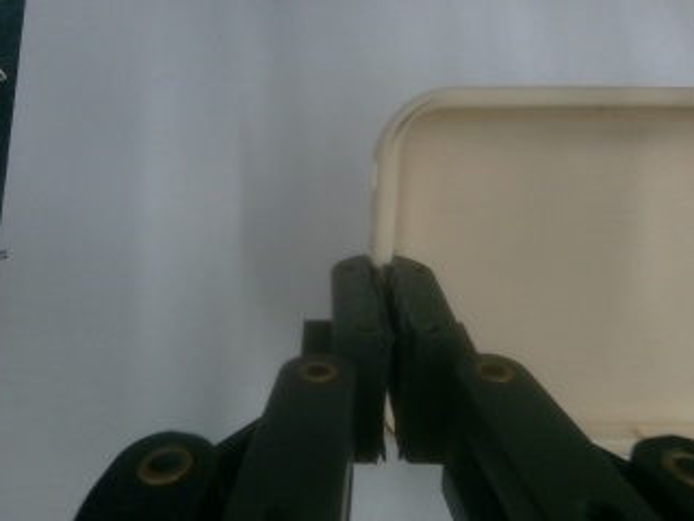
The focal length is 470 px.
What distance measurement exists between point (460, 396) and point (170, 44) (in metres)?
0.168

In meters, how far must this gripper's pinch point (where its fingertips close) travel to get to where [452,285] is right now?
0.027

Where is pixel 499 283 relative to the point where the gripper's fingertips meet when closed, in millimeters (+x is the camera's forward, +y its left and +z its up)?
(15, -35, 3)

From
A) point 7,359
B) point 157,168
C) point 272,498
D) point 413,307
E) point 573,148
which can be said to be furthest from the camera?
point 157,168

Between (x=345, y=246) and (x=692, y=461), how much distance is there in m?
0.129

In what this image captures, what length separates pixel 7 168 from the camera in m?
0.154

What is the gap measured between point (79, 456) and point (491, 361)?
13.4cm

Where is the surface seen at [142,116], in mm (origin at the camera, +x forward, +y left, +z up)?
(167, 74, 52)

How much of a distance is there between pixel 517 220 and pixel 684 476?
7.8 cm

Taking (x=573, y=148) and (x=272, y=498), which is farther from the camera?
(x=573, y=148)

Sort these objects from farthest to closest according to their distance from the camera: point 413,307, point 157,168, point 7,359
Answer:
point 157,168 → point 7,359 → point 413,307

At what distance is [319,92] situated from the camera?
185 mm

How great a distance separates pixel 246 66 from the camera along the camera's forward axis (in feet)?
0.591

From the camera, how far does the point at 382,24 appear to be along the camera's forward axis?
19.8 cm

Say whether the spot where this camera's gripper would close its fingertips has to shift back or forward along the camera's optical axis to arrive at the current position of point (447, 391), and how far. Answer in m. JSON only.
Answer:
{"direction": "back", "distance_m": 0.037}

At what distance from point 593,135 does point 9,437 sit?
0.187 metres

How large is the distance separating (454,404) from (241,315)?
103 mm

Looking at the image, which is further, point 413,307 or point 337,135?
point 337,135

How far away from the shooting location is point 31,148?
0.513 feet

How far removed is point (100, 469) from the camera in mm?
143

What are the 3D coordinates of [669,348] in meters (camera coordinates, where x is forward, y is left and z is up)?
(0.131, -0.088, -0.024)

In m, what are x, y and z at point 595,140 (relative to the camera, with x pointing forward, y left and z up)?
(0.120, -0.062, 0.030)

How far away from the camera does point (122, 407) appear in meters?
0.148

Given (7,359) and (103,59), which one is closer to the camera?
(7,359)

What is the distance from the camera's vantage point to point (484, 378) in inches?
2.75

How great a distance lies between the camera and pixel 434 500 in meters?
0.164

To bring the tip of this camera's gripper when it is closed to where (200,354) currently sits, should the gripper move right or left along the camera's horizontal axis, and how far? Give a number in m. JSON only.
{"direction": "left", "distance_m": 0.054}
